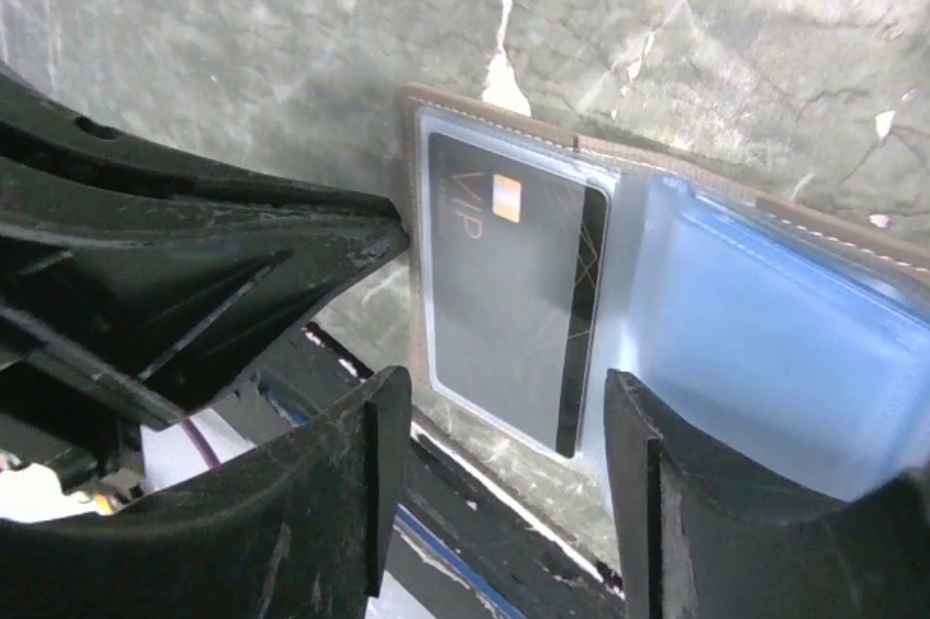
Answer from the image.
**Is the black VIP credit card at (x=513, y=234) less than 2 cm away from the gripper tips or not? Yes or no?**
no

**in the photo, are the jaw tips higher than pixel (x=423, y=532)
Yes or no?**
yes

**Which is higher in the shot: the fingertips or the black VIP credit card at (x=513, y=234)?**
the black VIP credit card at (x=513, y=234)

